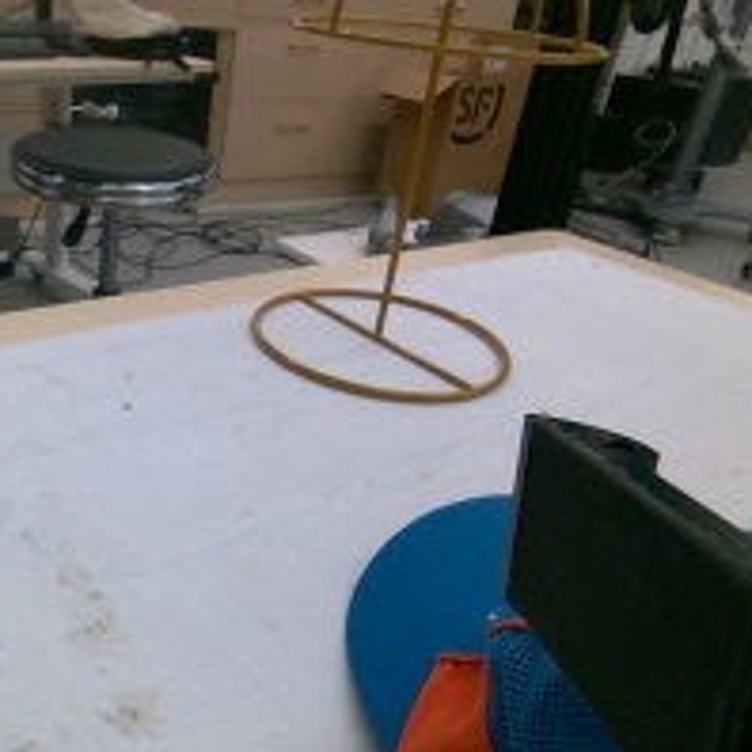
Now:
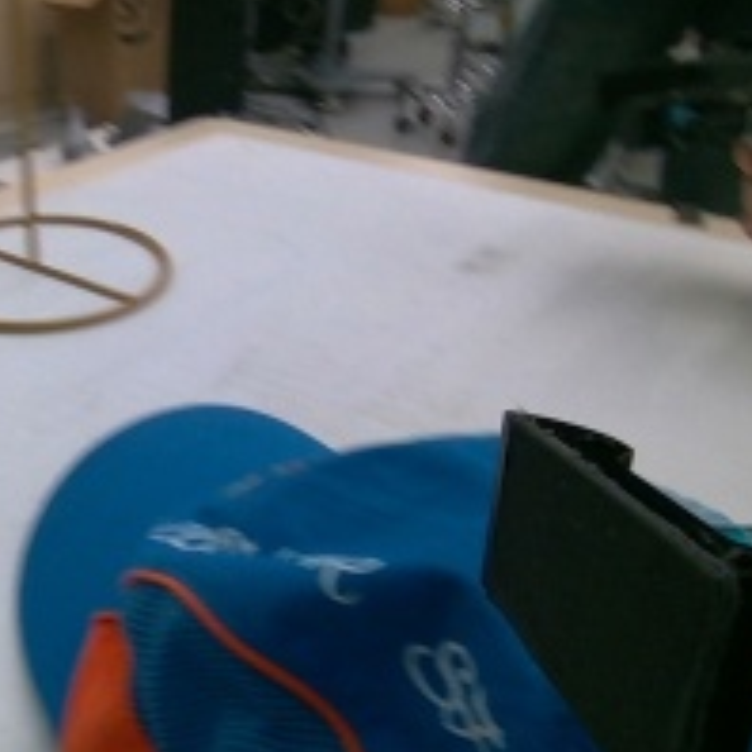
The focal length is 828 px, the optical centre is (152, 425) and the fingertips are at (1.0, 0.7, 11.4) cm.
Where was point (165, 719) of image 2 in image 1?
out of view
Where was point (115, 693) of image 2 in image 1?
[465, 723]
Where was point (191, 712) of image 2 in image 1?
out of view
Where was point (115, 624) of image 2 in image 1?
[470, 665]
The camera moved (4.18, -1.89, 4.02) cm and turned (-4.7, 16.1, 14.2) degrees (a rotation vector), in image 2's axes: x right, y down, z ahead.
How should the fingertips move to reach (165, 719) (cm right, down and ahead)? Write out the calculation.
Match in image 1: out of view, so can't triangulate
Estimated depth ≈ 17.0 cm
Right of the camera = (x − centre x) × depth / focal length = (165 − 152) × 17.0 / 828 = 0.3 cm
Down from the camera = (y − centre y) × depth / focal length = (719 − 425) × 17.0 / 828 = 6.0 cm
From the fingertips = (right, down, depth) − fingertips = (0.3, 6.0, 17.0) − (1.0, 0.7, 11.4) = (-0.7, 5.3, 5.6) cm
Between the fingers? no
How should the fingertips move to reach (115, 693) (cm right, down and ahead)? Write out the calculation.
Match in image 1: (465, 723)
Lens distortion: small
Without the rotation = (465, 723) rotated by (4.7, -16.1, -14.2) degrees = (265, 581)
Parallax in x = 265 − 115 = 150 px
Pixels from centre = 265 − 152 = 113 px
Depth = (focal length × move right − pixels from centre × move ahead) / parallax = (828 × 4.18 − 113 × 4.02) / 150 = (3461.04 − 454.26) / 150 = 3006.78 / 150 = 20.0 cm
Right of the camera = (x − centre x) × depth / focal length = (115 − 152) × 20.0 / 828 = -0.9 cm
Down from the camera = (y − centre y) × depth / focal length = (693 − 425) × 20.0 / 828 = 6.5 cm
From the fingertips = (right, down, depth) − fingertips = (-0.9, 6.5, 20.0) − (1.0, 0.7, 11.4) = (-1.9, 5.8, 8.6) cm
Between the fingers? no
